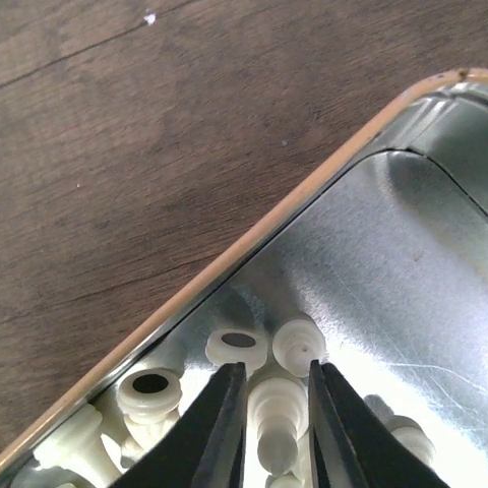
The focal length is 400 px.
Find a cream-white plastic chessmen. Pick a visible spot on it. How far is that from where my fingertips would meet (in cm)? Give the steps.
Where the fingertips would meet: pixel (277, 387), depth ≈ 9.5 cm
Cream-white plastic chessmen: pixel (298, 341), depth ≈ 11.7 cm
Forward = object depth - fingertip depth = 11.7 - 9.5 = 2.2 cm
Right of the fingertips ≈ 0.7 cm
Down from the fingertips ≈ -0.6 cm
Distance = √(forward² + right² + down²) = √(2.2² + 0.7² + (-0.6)²) = 2.4 cm
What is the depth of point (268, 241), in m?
0.12
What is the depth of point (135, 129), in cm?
13.4
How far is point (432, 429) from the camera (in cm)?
12.0
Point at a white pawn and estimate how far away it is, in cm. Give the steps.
Location: (148, 395)
Edge pixels: (124, 418), (180, 398)
Span in pixels = √((180 - 124)² + (418 - 398)²) = 59 px
Physical span ≈ 1.7 cm
Depth = focal length · physical span / span in pixels = 400 · 1.7 / 59 = 11.5 cm
